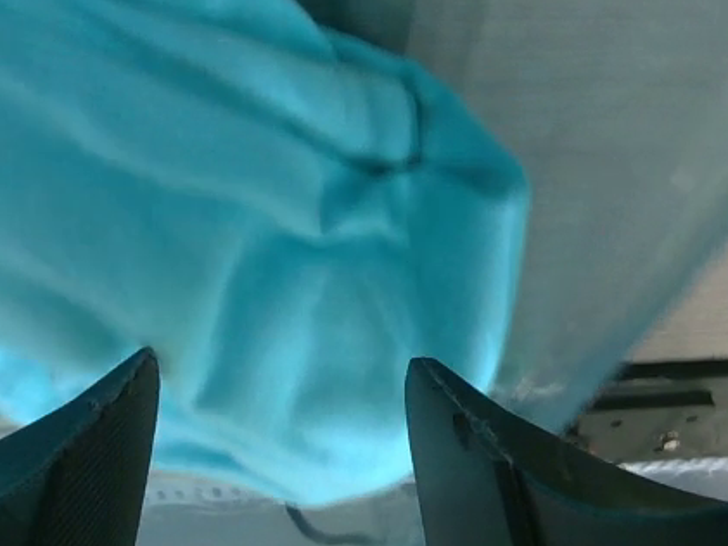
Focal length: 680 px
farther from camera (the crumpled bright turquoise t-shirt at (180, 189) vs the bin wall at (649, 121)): the bin wall
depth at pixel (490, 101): 186 mm
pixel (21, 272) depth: 144 mm
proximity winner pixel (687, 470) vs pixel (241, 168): pixel (241, 168)
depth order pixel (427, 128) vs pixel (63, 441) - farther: pixel (427, 128)
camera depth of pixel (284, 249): 162 mm
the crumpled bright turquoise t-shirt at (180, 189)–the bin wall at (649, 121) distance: 135 mm
